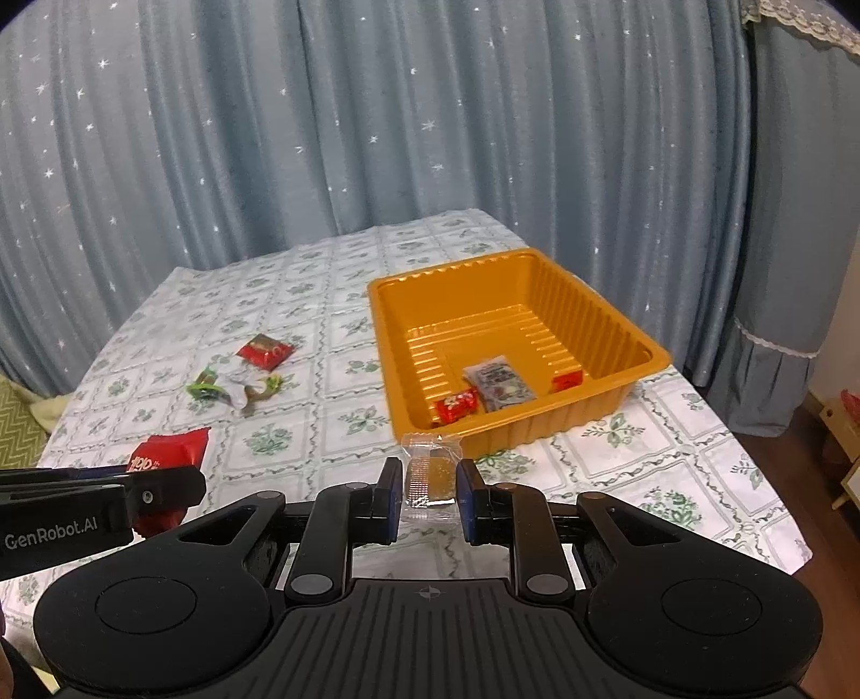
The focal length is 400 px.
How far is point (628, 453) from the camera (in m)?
0.289
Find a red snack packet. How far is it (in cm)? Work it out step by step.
Position in the image: (452, 408)
Edge pixels: (438, 414), (477, 398)
Apparent size = √((477 − 438)² + (414 − 398)²) = 42 px
Physical size ≈ 3.6 cm
Depth = focal length × physical size ÷ apparent size = 400 × 3.6 ÷ 42 = 34.3 cm
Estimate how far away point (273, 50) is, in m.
0.590
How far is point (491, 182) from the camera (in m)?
0.923
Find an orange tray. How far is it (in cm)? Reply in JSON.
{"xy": [443, 319], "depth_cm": 48.7}
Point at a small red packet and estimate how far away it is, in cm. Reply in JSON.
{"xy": [162, 450], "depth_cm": 15.8}
